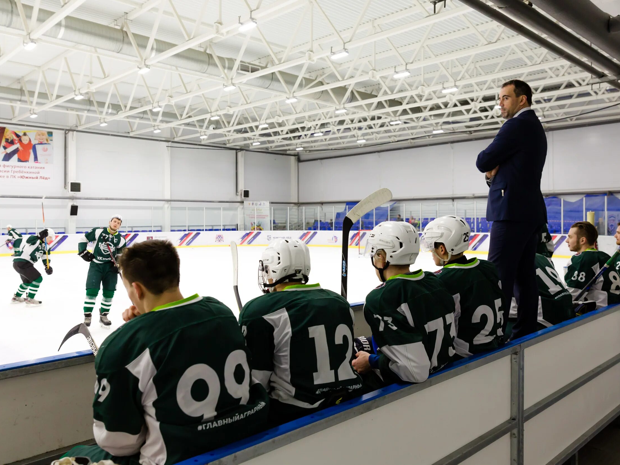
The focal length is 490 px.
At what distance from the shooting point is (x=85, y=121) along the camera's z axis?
21.5 meters

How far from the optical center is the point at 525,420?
262cm

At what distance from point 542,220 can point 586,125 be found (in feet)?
62.2

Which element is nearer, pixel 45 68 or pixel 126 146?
pixel 45 68

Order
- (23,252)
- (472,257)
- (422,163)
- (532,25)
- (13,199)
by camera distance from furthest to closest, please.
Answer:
(422,163) → (13,199) → (23,252) → (532,25) → (472,257)

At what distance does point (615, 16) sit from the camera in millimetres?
3919

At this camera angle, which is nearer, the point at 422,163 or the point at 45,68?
the point at 45,68

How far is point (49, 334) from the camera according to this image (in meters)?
5.98

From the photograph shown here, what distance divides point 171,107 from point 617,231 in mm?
19409

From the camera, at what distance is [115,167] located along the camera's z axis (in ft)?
72.7

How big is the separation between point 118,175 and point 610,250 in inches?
767

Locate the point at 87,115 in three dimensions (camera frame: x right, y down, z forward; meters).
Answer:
(-8.48, -4.48, 18.63)

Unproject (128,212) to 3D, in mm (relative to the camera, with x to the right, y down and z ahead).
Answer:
(-8325, -909, 22440)

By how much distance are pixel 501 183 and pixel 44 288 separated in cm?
941

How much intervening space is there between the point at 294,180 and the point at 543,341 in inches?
1069

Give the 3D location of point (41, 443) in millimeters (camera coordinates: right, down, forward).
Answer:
(-1341, 1055, 2440)

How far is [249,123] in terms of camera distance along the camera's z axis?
2084cm

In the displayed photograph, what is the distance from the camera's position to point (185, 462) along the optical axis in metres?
1.31

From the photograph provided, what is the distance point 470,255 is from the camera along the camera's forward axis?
1612 centimetres

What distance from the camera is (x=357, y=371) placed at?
231cm

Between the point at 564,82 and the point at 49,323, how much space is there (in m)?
15.9

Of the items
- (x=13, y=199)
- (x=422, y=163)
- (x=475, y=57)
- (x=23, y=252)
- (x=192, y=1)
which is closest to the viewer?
(x=23, y=252)

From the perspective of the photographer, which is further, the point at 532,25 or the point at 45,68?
the point at 45,68
